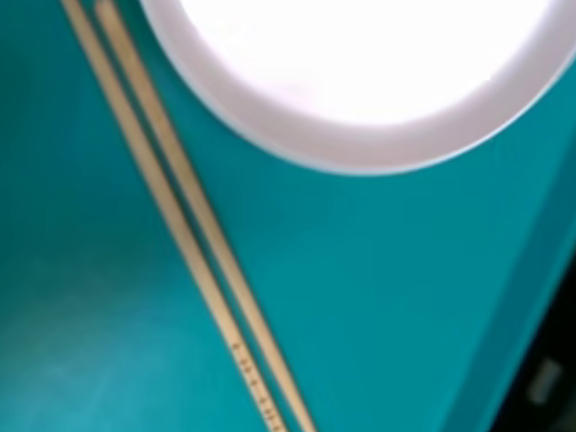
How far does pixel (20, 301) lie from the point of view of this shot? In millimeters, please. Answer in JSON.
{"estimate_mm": 230}
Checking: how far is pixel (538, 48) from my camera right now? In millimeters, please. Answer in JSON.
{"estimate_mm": 246}
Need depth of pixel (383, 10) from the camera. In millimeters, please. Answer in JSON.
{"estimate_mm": 230}
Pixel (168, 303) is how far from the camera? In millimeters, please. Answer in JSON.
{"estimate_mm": 248}
